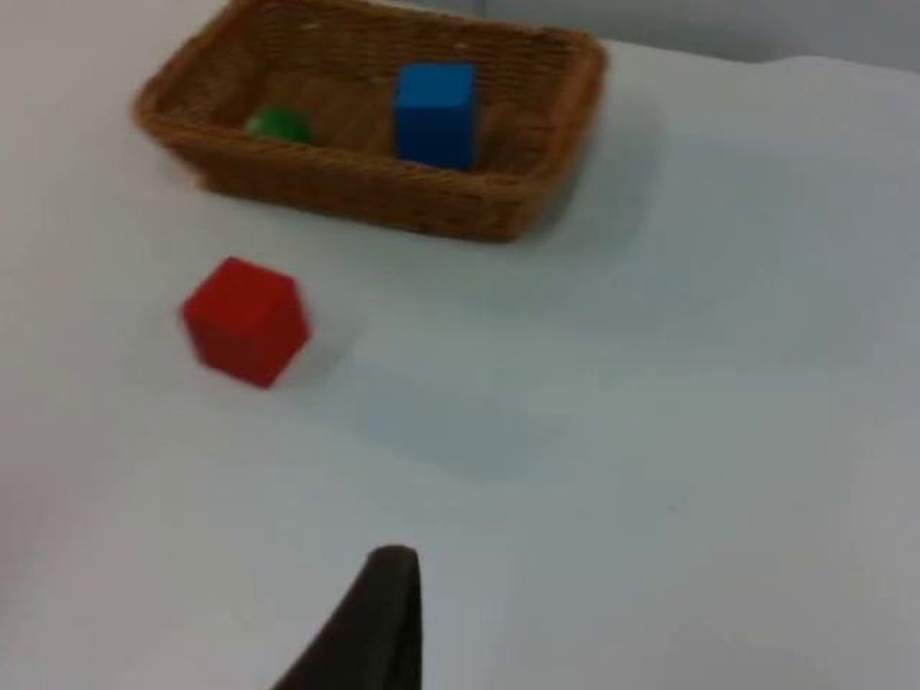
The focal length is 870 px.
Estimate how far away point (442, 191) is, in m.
0.524
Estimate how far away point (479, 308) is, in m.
0.533
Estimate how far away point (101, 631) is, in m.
0.408
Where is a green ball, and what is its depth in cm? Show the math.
Position in the image: (279, 122)
Edge pixels: (252, 117), (308, 128)
Size in pixels = √((308 - 252)² + (128 - 117)²) = 57 px
Actual size ≈ 3.7 cm
Depth = focal length × actual size / size in pixels = 870 × 3.7 / 57 = 56.5 cm
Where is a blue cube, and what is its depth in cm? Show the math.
Position in the image: (436, 94)
Edge pixels: (394, 117), (476, 117)
Size in pixels = 476 - 394 = 82 px
Actual size ≈ 5.2 cm
Depth = focal length × actual size / size in pixels = 870 × 5.2 / 82 = 55.2 cm
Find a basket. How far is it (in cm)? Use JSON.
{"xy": [324, 58], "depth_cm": 67.1}
